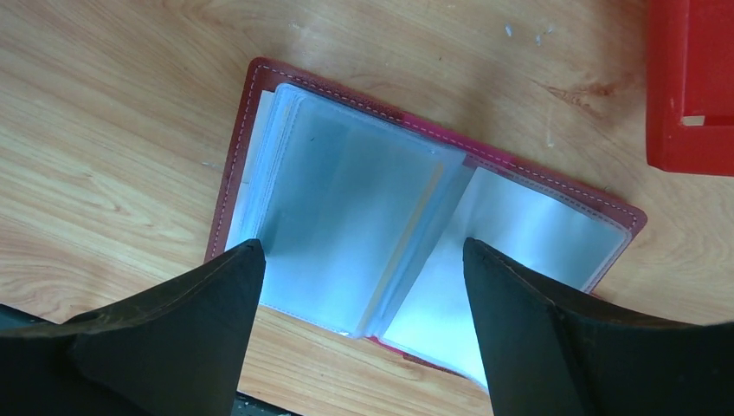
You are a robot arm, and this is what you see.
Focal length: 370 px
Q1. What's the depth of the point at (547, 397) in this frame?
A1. 81 mm

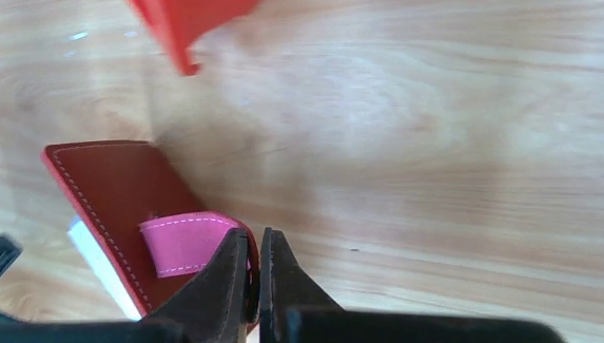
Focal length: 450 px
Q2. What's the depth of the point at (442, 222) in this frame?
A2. 180 mm

